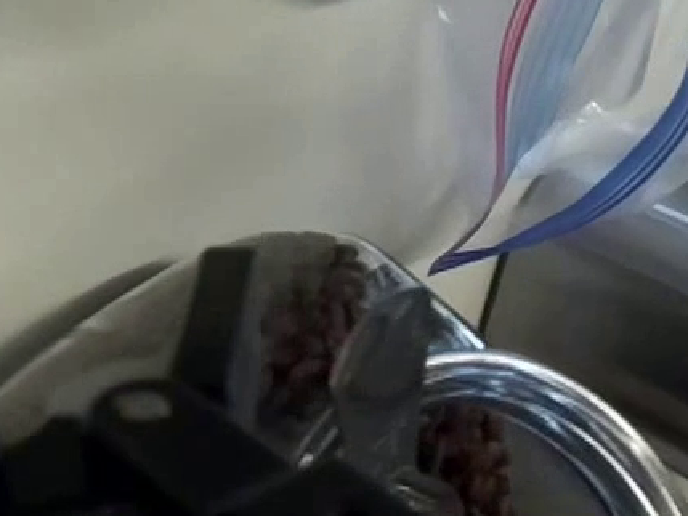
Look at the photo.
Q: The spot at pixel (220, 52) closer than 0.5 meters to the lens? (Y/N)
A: Y
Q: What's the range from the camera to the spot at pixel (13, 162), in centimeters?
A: The depth is 29 centimeters.
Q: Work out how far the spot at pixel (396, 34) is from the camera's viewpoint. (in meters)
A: It's 0.41 meters away.
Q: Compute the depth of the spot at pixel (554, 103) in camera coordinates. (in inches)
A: Approximately 16 inches.
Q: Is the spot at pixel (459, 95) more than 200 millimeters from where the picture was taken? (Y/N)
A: Y
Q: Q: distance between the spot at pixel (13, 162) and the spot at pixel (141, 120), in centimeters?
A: Roughly 4 centimeters.
